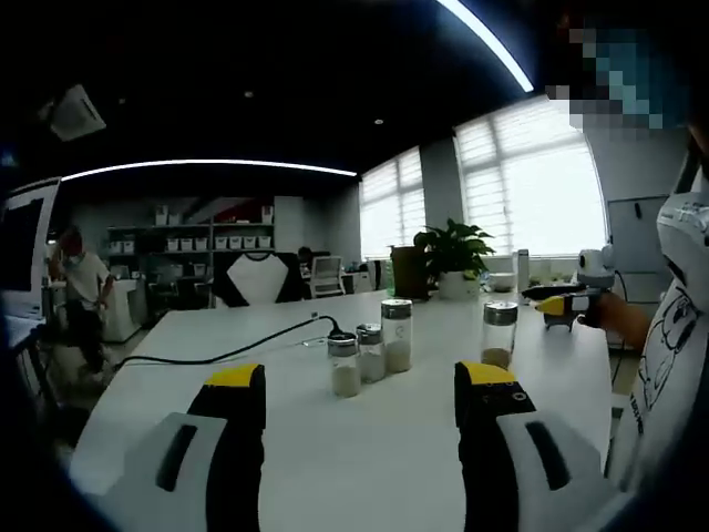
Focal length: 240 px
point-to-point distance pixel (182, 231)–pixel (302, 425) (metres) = 5.405
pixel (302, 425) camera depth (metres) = 0.229
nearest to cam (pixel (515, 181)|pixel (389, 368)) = pixel (389, 368)
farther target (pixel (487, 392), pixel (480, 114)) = pixel (480, 114)
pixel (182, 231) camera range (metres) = 3.922
